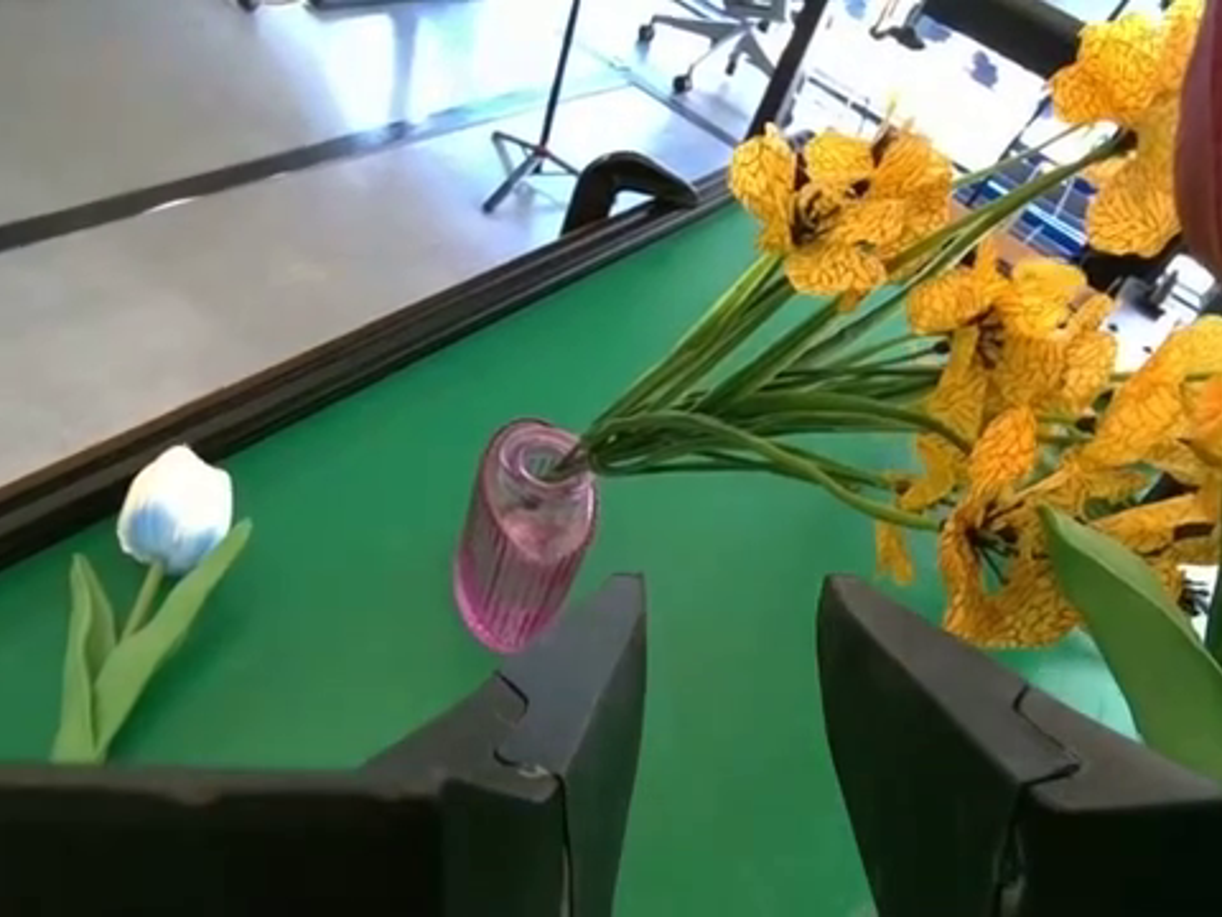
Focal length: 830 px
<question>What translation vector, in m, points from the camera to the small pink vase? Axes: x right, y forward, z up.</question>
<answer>(-0.038, 0.293, -0.016)</answer>
